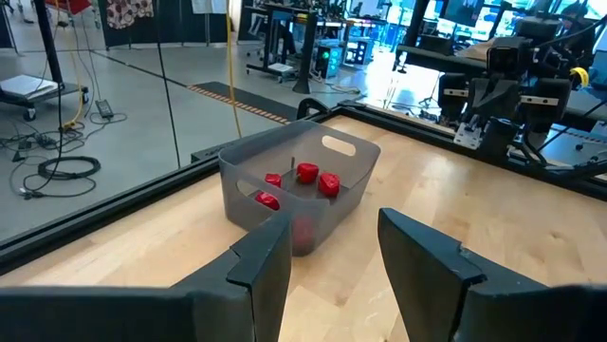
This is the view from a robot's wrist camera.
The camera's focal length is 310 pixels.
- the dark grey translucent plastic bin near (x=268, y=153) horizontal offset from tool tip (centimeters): left by 6.4
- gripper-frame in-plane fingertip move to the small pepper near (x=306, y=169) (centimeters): left by 1.0, then down by 9.4
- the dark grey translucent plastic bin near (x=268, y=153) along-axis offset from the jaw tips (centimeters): 31.8
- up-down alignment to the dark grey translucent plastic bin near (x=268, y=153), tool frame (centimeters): down by 6.5
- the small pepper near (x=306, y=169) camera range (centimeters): 45.5
